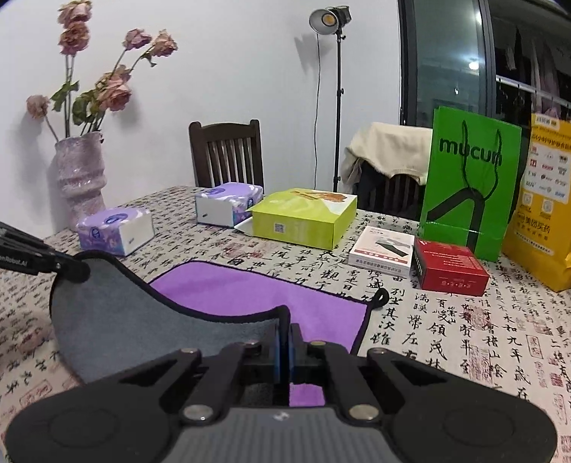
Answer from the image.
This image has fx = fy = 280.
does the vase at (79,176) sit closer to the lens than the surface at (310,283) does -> Nope
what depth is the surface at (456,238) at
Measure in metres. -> 0.467 m or so.
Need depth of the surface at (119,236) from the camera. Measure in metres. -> It's roughly 0.423 m from the lens.
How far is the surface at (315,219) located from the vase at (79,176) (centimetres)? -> Approximately 55.2 cm.
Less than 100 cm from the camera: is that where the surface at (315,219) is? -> Yep
